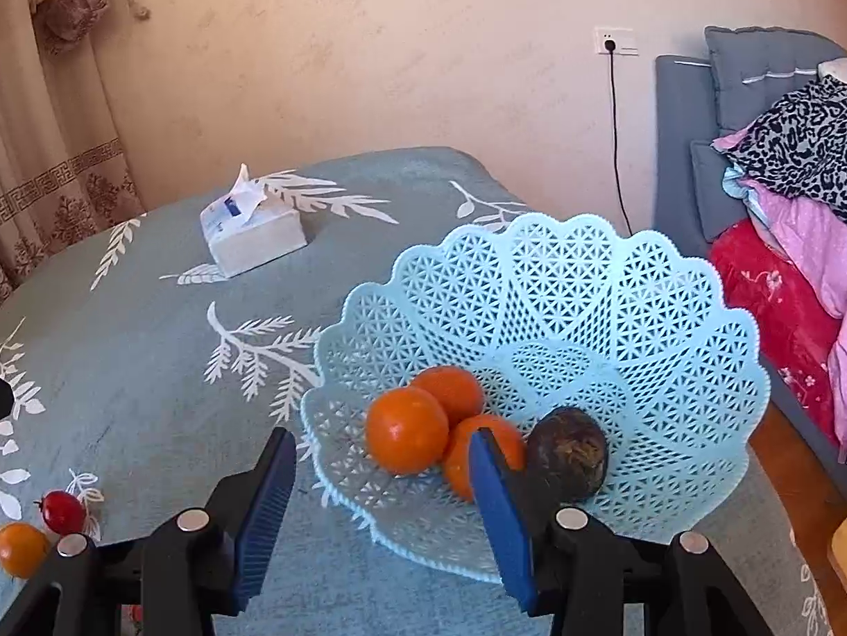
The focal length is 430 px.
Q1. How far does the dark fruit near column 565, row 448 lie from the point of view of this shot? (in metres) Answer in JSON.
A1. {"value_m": 0.158}

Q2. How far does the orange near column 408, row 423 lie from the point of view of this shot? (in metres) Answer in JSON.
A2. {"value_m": 0.169}

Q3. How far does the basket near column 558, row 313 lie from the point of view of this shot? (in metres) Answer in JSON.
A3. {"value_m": 0.250}

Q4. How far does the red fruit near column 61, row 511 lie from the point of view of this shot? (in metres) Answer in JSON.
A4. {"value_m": 0.190}

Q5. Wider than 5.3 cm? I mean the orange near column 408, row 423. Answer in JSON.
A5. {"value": false}

